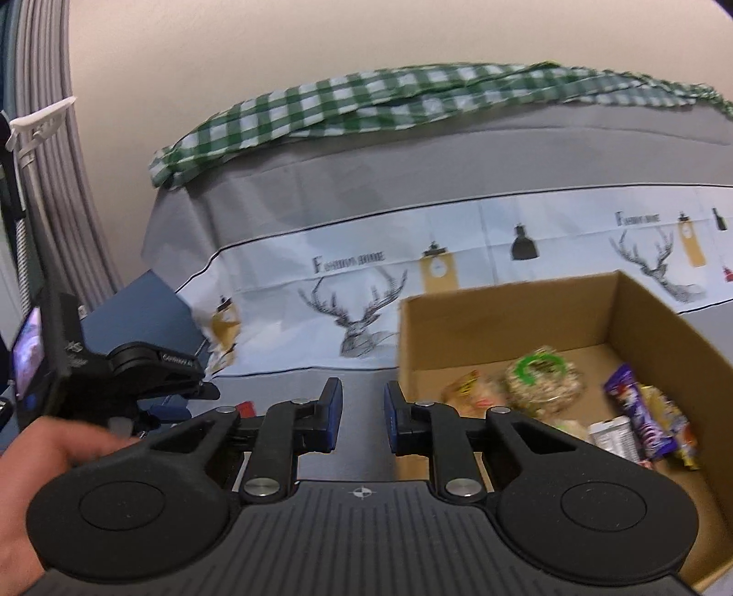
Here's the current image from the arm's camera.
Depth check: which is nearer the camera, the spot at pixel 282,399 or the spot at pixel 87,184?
The spot at pixel 282,399.
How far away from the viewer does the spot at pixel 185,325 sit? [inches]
20.2 in.
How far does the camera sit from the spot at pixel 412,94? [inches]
20.6 in.
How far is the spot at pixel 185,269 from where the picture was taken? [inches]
21.5 in.
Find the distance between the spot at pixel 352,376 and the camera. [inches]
18.3 in.
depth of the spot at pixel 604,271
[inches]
20.9 in.
